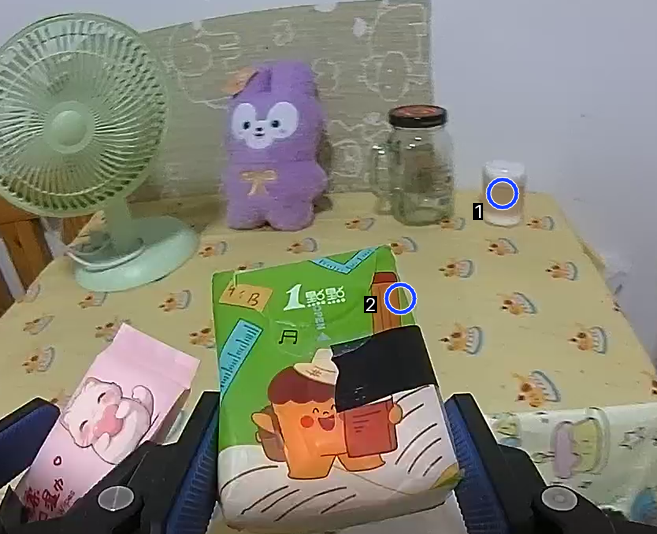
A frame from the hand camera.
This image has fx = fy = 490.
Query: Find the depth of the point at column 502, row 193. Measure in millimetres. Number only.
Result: 564
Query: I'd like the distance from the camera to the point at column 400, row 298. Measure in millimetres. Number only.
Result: 125
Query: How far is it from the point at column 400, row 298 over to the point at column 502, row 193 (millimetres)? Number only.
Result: 491
